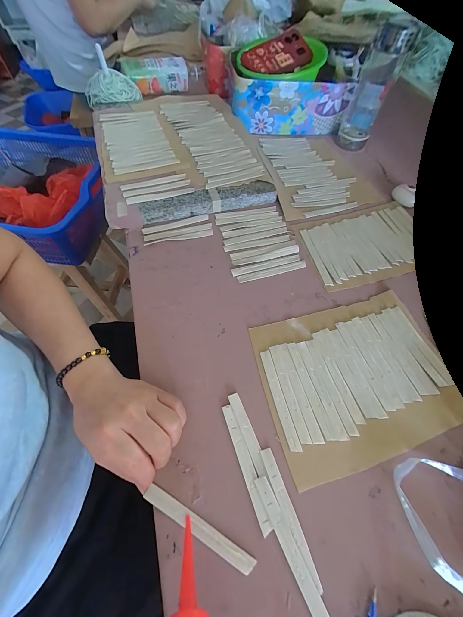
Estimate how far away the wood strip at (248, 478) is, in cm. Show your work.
Endpoints: (227, 405), (269, 534)
Real size ~ 14.1 cm
Size in the image = sqrt((269 - 227)**2 + (534 - 405)**2) = 136 px
Focal length ~ 240 px
Depth = focal length * real size / size in the image = 240 * 14.1 / 136 = 24.9 cm
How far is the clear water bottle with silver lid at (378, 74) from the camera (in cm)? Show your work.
Endpoints: (407, 13), (343, 148)
Real size ~ 30.9 cm
Size in the image = sqrt((407 - 343)**2 + (148 - 13)**2) = 149 px
Depth = focal length * real size / size in the image = 240 * 30.9 / 149 = 49.8 cm
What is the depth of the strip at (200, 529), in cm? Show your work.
Endpoints: (147, 489), (252, 569)
Real size ~ 12.3 cm
Size in the image = sqrt((252 - 147)**2 + (569 - 489)**2) = 132 px
Depth = focal length * real size / size in the image = 240 * 12.3 / 132 = 22.4 cm
